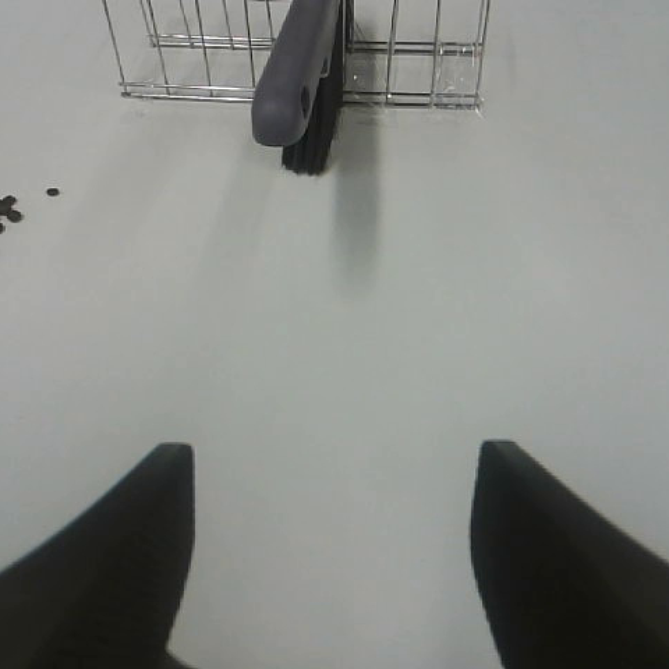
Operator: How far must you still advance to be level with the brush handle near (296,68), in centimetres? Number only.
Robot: 27.9
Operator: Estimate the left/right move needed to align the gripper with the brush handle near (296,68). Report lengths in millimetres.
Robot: 13 to the left
